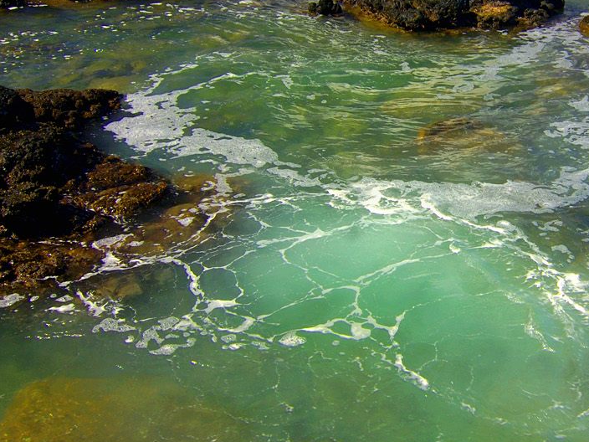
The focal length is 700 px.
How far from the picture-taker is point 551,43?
13.8 meters

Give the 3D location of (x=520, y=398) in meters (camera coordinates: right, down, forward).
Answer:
(1.76, 1.38, 5.37)

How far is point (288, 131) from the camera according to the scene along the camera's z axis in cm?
1030

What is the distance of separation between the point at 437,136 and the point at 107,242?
14.8ft

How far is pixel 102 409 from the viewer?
5.79 m

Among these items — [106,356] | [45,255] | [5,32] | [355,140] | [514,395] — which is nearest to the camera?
[514,395]

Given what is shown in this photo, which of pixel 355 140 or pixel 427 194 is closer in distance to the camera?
pixel 427 194

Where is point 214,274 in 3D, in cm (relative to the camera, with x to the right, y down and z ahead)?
(-74, 50, 730)

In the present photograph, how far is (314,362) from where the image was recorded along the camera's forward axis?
19.8 feet

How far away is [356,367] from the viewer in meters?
5.92

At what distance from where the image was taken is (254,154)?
9.66 m

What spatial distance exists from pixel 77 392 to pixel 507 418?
3295 millimetres

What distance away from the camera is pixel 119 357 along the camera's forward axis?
20.8ft

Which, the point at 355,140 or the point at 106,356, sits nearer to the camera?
the point at 106,356

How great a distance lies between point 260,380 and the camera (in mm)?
5918

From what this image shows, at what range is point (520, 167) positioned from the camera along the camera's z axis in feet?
28.4

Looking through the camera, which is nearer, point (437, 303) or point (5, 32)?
point (437, 303)

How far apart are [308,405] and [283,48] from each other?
32.3ft

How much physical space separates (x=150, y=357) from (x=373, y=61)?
8.55 m

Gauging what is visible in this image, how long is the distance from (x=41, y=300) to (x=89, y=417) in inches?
72.1

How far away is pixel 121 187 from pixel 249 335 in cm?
322

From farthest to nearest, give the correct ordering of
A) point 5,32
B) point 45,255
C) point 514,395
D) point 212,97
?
1. point 5,32
2. point 212,97
3. point 45,255
4. point 514,395

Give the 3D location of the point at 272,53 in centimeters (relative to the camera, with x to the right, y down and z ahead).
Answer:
(-40, -331, 1388)
